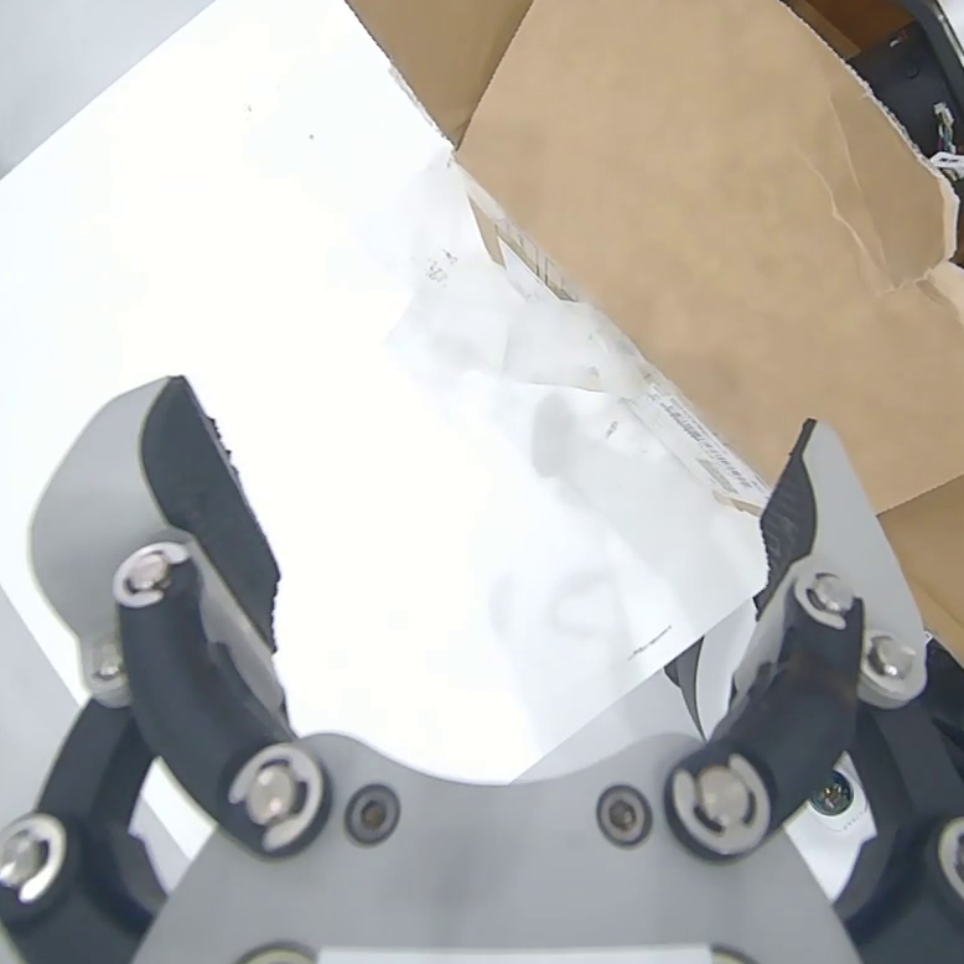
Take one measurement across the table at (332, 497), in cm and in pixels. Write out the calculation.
True size ≈ 59.9 cm
Edge pixels: (44, 145), (543, 756)
Size in the image = sqrt((543 - 44)^2 + (756 - 145)^2) = 789 px
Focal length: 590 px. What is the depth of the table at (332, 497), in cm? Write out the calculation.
Distance from the camera = focal length * true size / size in the image = 590 * 59.9 / 789 = 44.8 cm
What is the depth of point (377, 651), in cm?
41.5
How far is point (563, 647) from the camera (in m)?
0.41
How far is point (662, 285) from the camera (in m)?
0.24
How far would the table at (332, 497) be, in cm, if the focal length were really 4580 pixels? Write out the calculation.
Distance from the camera = focal length * true size / size in the image = 4580 * 59.9 / 789 = 347.7 cm
